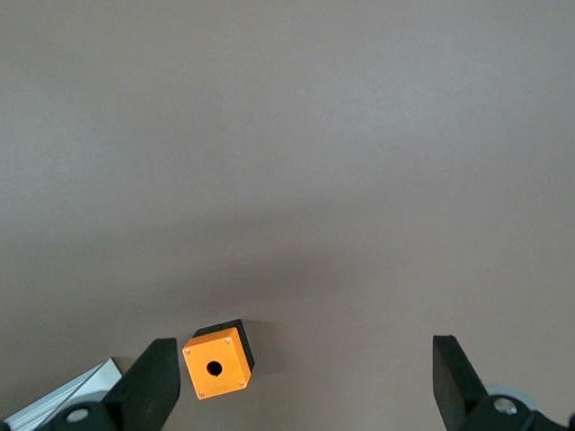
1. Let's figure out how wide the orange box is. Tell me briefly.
Close to 3.5 inches.
